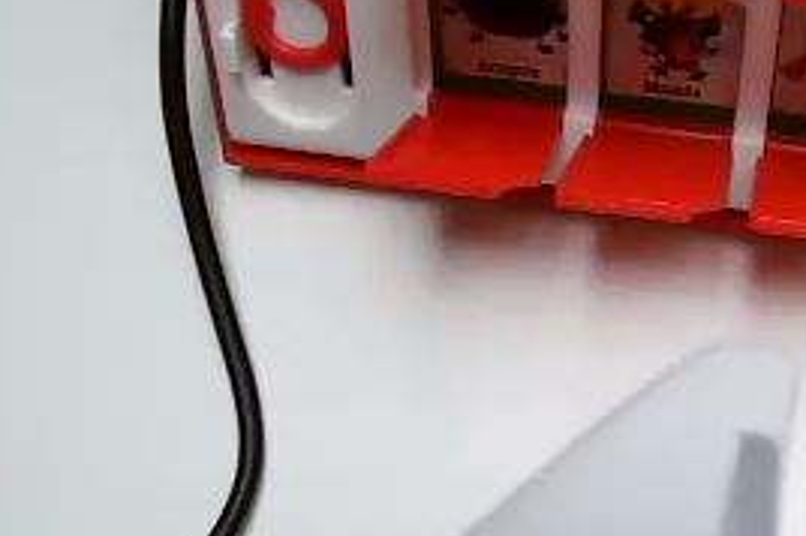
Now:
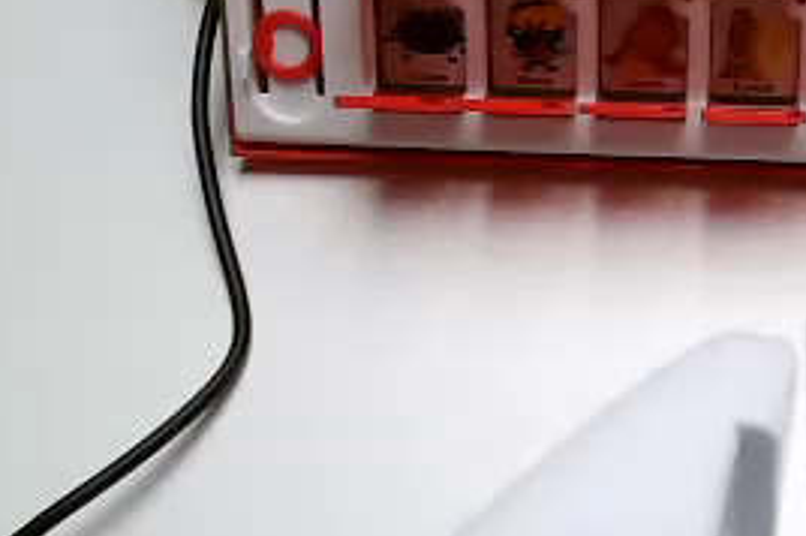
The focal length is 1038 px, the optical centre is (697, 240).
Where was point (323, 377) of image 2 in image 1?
[363, 535]
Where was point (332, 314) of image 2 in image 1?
[374, 433]
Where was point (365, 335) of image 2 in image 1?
[419, 472]
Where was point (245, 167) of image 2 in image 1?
[243, 172]
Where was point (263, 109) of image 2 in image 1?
[263, 104]
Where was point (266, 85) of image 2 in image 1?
[267, 68]
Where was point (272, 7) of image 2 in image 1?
out of view
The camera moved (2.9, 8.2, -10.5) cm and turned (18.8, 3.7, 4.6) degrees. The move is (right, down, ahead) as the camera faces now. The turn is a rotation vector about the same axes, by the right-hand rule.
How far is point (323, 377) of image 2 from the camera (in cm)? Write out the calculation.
In image 1: (363, 535)
Lens distortion: small
Without the rotation = (363, 535) rotated by (-18.8, -3.7, -4.6) degrees = (265, 1009)
Shift in y = 1009 - 377 = 632 px
Pixels from centre = 1009 - 240 = 769 px
Depth = (focal length * move down - pixels from centre * move ahead) / shift = (1038 * 8.2 - 769 * (-10.5)) / 632 = (8511.6 - (-8074.5)) / 632 = 16586.1 / 632 = 26.2 cm
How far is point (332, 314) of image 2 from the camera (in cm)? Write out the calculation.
In image 1: (374, 433)
Lens distortion: small
Without the rotation = (374, 433) rotated by (-18.8, -3.7, -4.6) degrees = (283, 868)
Shift in y = 868 - 314 = 554 px
Pixels from centre = 868 - 240 = 628 px
Depth = (focal length * move down - pixels from centre * move ahead) / shift = (1038 * 8.2 - 628 * (-10.5)) / 554 = (8511.6 - (-6594)) / 554 = 15105.6 / 554 = 27.3 cm
